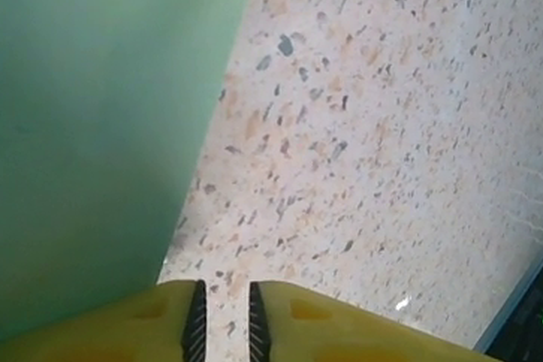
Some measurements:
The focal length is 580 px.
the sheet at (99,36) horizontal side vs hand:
Left.
